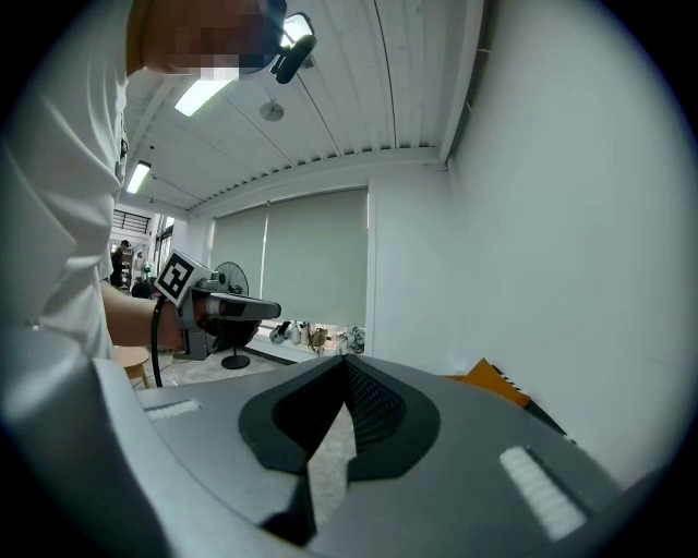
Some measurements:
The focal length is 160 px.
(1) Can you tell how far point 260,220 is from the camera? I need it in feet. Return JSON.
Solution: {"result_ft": 8.6}
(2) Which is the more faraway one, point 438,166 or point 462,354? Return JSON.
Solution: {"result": "point 438,166"}
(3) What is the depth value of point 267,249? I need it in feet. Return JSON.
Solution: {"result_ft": 8.3}
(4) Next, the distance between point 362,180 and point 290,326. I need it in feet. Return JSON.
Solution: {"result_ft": 7.5}
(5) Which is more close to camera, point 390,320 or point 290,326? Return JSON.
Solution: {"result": "point 390,320"}
